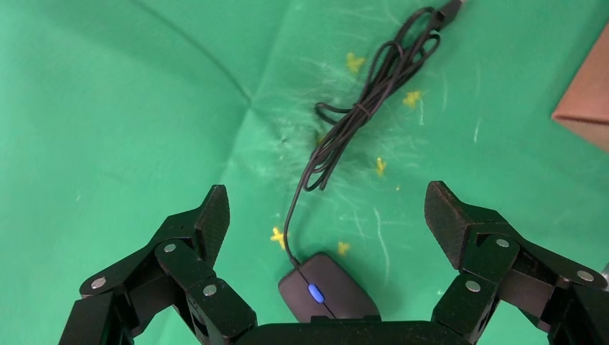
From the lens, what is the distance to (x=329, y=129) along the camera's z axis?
0.784ft

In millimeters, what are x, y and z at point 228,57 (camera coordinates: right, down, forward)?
(-52, -79, 210)

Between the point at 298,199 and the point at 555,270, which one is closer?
the point at 555,270

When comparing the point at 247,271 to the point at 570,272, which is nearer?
the point at 570,272

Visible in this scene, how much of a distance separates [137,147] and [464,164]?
0.264 m

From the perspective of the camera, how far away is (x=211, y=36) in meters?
0.203

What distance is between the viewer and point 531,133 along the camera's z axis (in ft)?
0.927

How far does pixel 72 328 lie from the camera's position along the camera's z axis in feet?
0.237

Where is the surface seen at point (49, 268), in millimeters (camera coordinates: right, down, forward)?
(-189, 68, 228)

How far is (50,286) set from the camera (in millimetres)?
233

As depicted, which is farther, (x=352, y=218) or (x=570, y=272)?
(x=352, y=218)

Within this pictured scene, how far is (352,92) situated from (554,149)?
21.3cm

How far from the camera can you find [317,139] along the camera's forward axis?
9.44 inches

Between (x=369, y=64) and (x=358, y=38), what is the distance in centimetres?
2.0

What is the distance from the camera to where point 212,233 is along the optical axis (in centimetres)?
12.3

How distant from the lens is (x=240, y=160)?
0.765 feet

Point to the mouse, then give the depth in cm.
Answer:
[329,295], 27.4 cm

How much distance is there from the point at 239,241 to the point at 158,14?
0.169m
